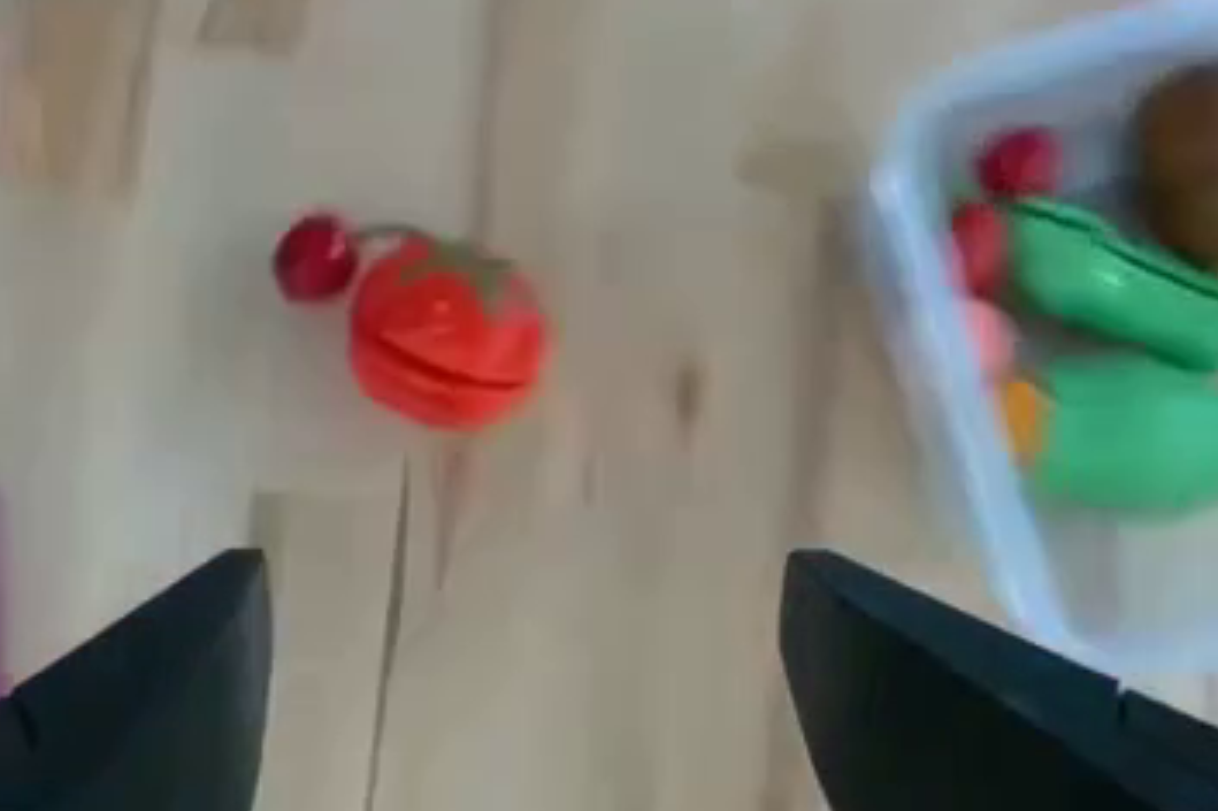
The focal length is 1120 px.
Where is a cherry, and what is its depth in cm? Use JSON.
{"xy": [312, 257], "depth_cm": 32.9}
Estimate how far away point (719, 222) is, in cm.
35.6
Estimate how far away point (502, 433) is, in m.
0.35
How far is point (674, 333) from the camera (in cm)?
35.4
